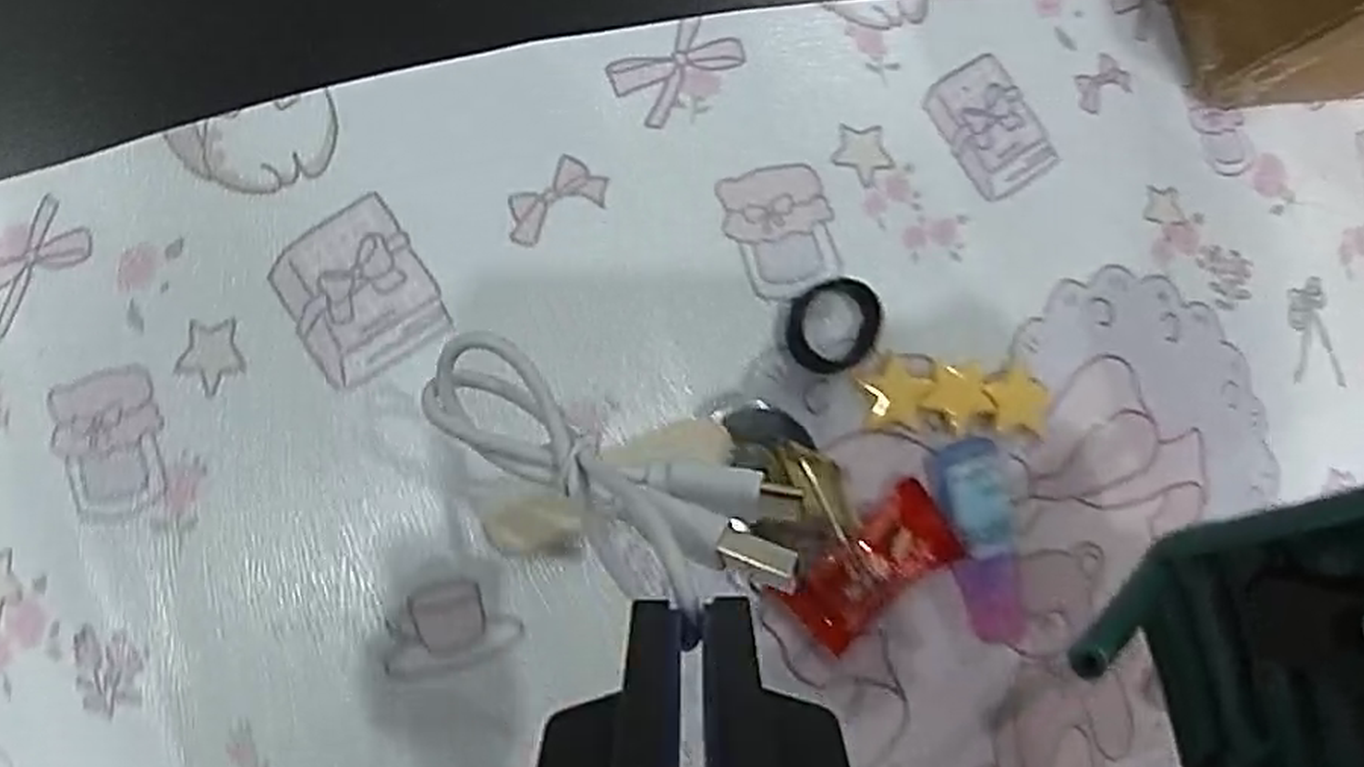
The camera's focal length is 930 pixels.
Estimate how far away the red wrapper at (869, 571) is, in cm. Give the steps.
Real span ≈ 4.4 cm
Endpoints: (805, 625), (940, 512)
Apparent span = √((940 - 805)² + (625 - 512)²) = 176 px
Depth = focal length · real span / apparent span = 930 · 4.4 / 176 = 23.3 cm
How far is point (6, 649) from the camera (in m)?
0.181
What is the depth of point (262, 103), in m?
0.211
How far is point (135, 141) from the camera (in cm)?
20.2
